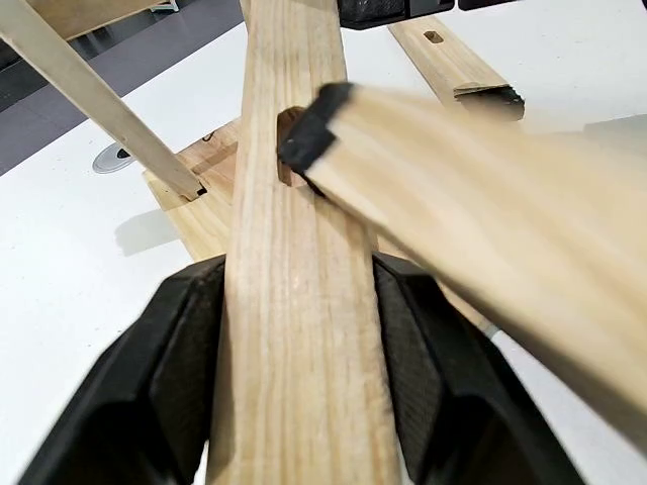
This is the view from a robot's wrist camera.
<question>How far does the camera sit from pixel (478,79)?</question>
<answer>about 9.7 inches</answer>
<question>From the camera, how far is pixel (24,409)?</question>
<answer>about 7.2 inches</answer>
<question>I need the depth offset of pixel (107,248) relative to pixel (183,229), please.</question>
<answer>about 2.1 inches</answer>
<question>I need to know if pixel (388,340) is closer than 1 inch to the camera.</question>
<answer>no</answer>
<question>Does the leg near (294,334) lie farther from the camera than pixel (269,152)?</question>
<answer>no</answer>
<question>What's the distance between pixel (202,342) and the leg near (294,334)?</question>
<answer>about 0.8 inches</answer>
